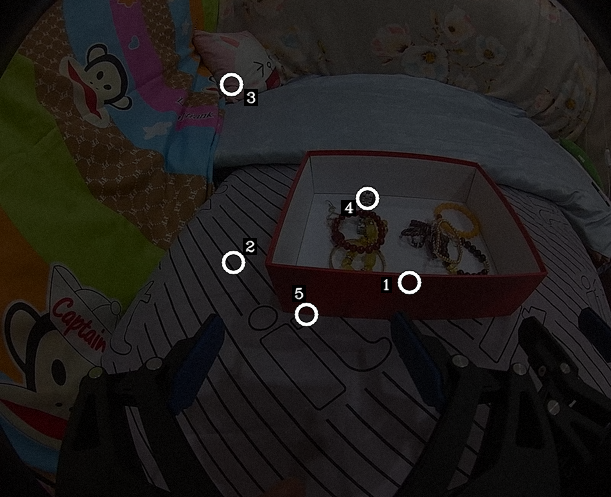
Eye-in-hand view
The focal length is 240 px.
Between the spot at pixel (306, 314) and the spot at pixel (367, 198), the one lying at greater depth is the spot at pixel (367, 198).
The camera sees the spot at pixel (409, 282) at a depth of 13.8 cm.
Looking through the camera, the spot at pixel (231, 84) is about 65.6 cm away.
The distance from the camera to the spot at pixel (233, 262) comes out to 24.3 cm.
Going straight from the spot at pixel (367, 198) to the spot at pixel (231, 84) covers 73.9 cm.
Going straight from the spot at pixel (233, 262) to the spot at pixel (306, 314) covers 10.0 cm.
